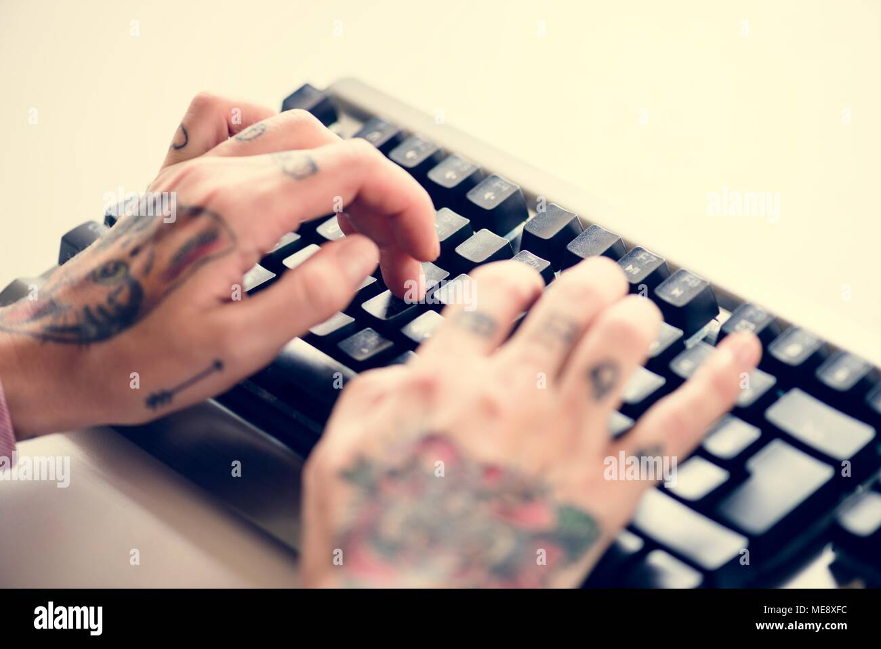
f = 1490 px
far object pixel (x=591, y=211) vs pixel (x=522, y=466): Pixel (x=591, y=211)
measured depth of the keyboard key at (x=777, y=498): 41.0 centimetres
pixel (x=179, y=278) depth: 44.2 centimetres
spatial distance the keyboard key at (x=777, y=498) to pixel (x=522, y=466): 7.4 centimetres
distance pixel (x=179, y=278) to pixel (x=112, y=501): 6.9 centimetres
viewer distance to pixel (x=112, y=501): 44.5 centimetres
